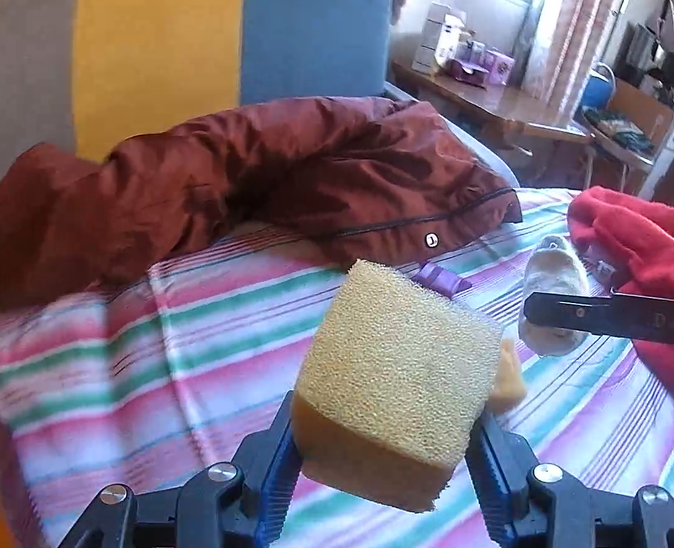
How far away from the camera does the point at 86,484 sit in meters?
0.181

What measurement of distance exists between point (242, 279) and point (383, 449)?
27.8 centimetres

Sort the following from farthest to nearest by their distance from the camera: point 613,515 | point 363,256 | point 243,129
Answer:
point 363,256
point 243,129
point 613,515

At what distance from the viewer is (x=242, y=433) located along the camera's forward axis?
230mm

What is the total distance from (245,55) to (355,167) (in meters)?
0.566

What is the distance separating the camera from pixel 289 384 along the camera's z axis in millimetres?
266

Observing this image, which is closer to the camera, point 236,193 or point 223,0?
point 236,193

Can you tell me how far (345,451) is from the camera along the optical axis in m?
0.081

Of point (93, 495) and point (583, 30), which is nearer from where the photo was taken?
point (93, 495)

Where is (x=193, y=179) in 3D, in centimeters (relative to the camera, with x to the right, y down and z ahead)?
(-12.3, -8.1, 30.3)

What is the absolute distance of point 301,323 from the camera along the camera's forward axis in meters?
0.309

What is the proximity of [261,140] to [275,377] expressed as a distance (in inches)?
8.34

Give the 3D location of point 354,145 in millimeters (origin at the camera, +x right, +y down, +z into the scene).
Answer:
(16, -135, 383)

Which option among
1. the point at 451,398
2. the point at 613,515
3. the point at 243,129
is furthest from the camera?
the point at 243,129

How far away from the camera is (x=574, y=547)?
0.044 metres

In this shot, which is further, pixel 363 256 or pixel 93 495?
pixel 363 256

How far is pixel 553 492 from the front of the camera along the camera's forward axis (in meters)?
0.060

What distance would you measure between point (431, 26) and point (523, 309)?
3.562ft

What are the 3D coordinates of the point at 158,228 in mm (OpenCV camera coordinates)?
(-151, -39, 295)

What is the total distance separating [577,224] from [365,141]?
0.347 metres

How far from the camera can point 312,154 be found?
1.213ft

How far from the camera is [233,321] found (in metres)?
0.298

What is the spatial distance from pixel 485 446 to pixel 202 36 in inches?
34.17
